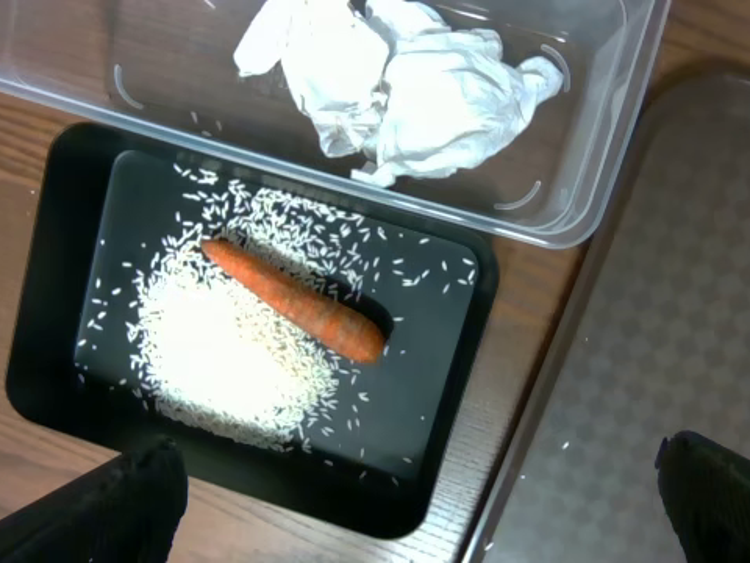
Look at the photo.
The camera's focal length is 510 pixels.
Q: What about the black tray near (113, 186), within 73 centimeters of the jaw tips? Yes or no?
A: Yes
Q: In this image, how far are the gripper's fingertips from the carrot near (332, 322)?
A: My estimate: 0.212 meters.
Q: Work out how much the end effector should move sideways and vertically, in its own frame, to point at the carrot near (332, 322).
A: The gripper should go 0.051 meters left and 0.082 meters down.
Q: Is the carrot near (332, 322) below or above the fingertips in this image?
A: The carrot near (332, 322) appears above the fingertips in the image.
